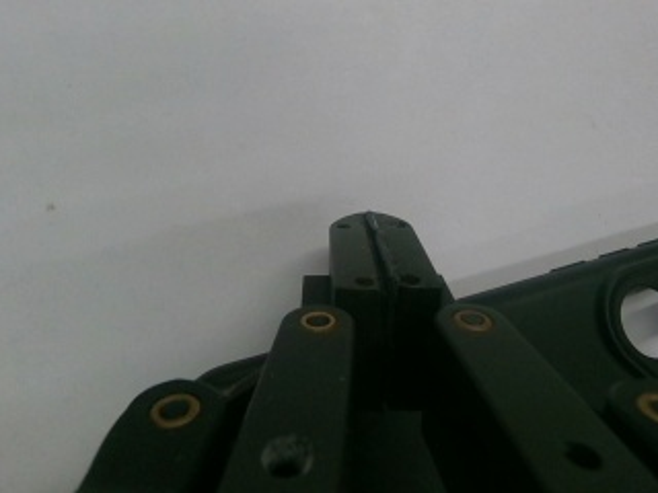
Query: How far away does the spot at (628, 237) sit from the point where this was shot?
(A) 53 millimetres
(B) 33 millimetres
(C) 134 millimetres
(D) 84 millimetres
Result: C
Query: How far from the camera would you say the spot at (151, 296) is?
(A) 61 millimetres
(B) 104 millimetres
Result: B
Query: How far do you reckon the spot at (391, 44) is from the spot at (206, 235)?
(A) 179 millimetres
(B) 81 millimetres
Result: B
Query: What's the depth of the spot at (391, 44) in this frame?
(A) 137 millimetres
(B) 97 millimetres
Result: A
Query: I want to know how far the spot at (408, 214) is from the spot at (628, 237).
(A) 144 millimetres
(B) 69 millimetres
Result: B
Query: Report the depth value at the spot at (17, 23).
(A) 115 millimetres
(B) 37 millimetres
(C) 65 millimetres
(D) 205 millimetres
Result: A
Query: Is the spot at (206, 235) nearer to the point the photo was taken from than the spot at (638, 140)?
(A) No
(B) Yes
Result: B
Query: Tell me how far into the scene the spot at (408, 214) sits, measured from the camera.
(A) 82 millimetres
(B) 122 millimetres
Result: B
